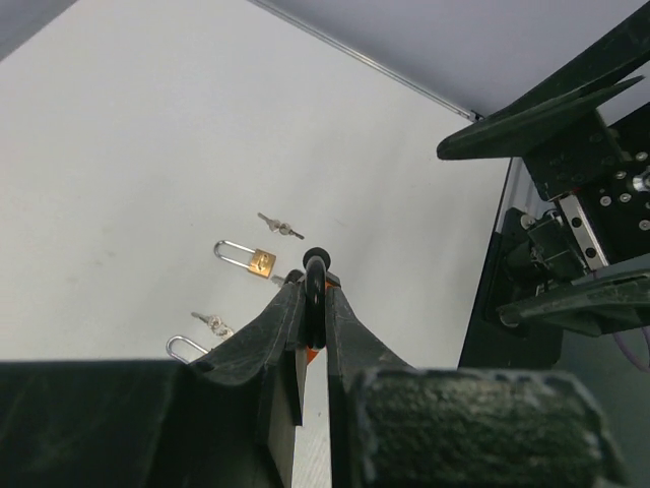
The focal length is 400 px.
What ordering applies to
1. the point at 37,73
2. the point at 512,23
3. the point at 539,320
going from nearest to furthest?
1. the point at 539,320
2. the point at 37,73
3. the point at 512,23

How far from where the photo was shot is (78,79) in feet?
1.711

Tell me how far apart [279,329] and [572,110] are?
0.202 m

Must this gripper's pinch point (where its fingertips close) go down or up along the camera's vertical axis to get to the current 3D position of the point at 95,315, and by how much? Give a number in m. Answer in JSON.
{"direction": "down", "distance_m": 0.057}

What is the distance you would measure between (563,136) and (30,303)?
50.1cm

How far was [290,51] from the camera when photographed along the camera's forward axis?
639mm

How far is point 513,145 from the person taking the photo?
0.760ft

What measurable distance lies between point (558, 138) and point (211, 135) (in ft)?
1.433

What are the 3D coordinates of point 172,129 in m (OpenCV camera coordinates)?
(-0.211, -0.158, 0.530)

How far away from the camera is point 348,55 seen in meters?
0.670

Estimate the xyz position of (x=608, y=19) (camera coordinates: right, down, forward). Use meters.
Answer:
(0.377, -0.307, 0.531)

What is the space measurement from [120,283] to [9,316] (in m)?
0.106

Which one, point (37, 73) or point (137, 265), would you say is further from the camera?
point (37, 73)

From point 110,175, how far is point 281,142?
0.742 ft

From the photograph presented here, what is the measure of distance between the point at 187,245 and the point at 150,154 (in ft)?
0.445

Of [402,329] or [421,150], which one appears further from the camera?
[421,150]

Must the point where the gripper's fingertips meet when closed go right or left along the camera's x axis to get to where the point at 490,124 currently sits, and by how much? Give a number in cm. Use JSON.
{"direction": "right", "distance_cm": 9.0}

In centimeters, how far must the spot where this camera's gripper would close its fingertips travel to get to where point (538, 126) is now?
16.0

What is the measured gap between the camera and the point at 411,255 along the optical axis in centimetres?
55.4

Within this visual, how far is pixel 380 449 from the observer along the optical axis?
0.030 meters

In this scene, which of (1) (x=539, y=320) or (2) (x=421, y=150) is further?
(2) (x=421, y=150)

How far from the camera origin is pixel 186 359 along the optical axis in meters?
0.431

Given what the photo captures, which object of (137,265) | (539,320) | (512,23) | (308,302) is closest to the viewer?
(308,302)

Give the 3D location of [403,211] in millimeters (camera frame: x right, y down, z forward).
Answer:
(108, -52, 578)

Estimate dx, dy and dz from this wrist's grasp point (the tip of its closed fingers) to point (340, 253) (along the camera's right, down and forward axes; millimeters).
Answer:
(19, -9, 377)

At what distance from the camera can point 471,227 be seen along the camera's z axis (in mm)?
600

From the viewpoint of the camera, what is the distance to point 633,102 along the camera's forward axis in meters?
0.608
